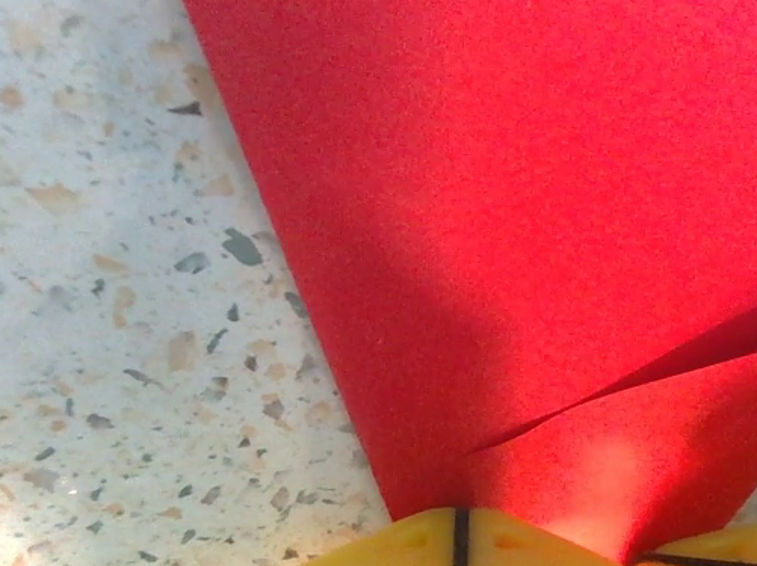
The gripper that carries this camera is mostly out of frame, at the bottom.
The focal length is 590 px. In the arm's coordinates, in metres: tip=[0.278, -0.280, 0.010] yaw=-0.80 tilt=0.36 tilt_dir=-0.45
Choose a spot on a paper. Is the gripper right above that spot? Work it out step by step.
Paper: pixel (574, 190)
Going straight down, the gripper lands at: (459, 536)
Gap right in the image: about 0.017 m
Gap up in the image: about 0.053 m
Image right, in the arm's axes = (cos(yaw), sin(yaw)) = (cos(-0.80), sin(-0.80)) = (0.697, -0.717)
Image up, in the arm's axes = (-sin(yaw), cos(yaw)) = (0.717, 0.697)
Move = gap right * image right + gap up * image up = 0.017 * (0.697, -0.717) + 0.053 * (0.717, 0.697) = (0.050, 0.025) m
Goal = tip + move = (0.278, -0.280) + (0.050, 0.025) = (0.328, -0.255) m
Length of the move = sqrt(0.050^2 + 0.025^2) = 0.056 m
Lined up (within 0.02 m)? 0.056 >= 0.02, so no
